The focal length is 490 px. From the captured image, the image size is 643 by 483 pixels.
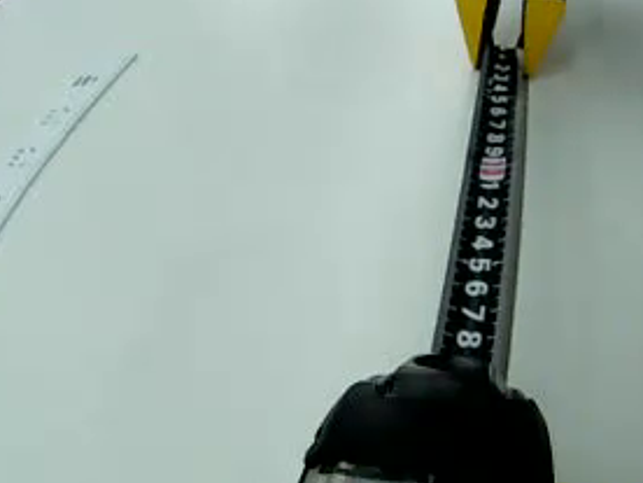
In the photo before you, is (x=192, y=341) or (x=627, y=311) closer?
(x=627, y=311)

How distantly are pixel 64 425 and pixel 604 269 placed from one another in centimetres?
22.9

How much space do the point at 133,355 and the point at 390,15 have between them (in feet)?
0.902

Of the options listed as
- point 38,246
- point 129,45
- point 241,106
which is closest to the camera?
point 38,246

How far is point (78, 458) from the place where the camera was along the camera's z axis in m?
0.166

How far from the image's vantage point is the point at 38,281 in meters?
0.228

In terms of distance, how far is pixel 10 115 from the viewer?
35.9 cm

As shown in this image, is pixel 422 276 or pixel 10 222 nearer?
pixel 422 276

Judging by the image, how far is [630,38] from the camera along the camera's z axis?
0.893ft

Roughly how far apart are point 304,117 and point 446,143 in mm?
79

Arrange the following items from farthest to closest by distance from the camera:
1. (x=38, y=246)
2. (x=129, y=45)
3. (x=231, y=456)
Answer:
(x=129, y=45), (x=38, y=246), (x=231, y=456)

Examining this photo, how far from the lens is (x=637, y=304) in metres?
0.158

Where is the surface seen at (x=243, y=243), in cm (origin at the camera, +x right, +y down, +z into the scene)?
(-3.4, 0.1, 21.4)

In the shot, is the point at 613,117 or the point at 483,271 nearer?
the point at 483,271

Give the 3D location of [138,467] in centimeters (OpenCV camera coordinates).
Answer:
(-7.0, 8.0, 16.0)

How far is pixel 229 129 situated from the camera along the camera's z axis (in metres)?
0.269

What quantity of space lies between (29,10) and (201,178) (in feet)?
1.943

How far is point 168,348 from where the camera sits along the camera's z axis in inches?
7.43

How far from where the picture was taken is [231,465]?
155mm

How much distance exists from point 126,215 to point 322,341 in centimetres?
13.0

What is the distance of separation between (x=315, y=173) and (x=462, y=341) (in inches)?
4.34

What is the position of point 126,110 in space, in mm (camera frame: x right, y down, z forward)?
(-133, -86, 307)

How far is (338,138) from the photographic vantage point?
24.6cm
